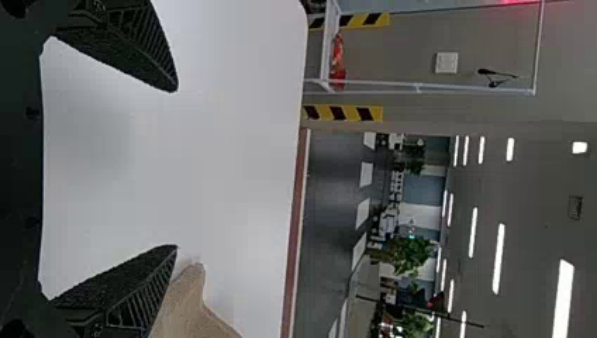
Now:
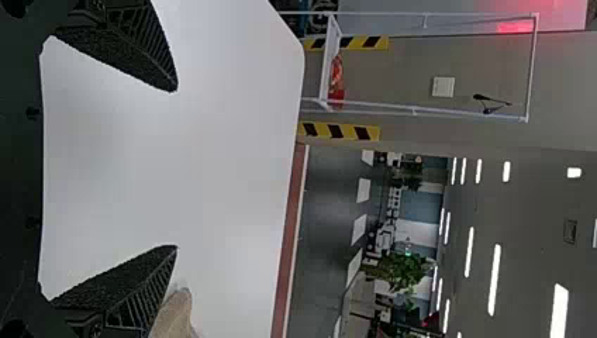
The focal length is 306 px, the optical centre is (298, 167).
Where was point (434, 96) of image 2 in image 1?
[437, 72]
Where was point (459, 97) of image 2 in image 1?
[463, 73]
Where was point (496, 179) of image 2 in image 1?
[499, 158]
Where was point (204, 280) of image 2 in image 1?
[214, 252]
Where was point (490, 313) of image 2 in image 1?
[495, 291]
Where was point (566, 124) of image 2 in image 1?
[575, 96]
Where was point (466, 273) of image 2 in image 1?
[470, 254]
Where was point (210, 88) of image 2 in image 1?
[211, 45]
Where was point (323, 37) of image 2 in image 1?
[322, 16]
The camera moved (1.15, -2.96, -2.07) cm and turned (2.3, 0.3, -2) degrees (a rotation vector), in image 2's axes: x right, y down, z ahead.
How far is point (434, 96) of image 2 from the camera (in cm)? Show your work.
Same point in image 1: (437, 72)
Lens distortion: small
Without the rotation = (437, 72) rotated by (-2.3, -0.3, 2) degrees = (437, 90)
Disparity in y = 90 - 96 = -6 px, too small to triangulate
Depth by eye: about 195.3 cm
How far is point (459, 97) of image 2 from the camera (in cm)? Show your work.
Same point in image 1: (463, 73)
Lens distortion: small
Without the rotation = (463, 73) rotated by (-2.3, -0.3, 2) degrees = (462, 92)
Disparity in y = 92 - 97 = -5 px, too small to triangulate
Depth by eye: about 189.8 cm
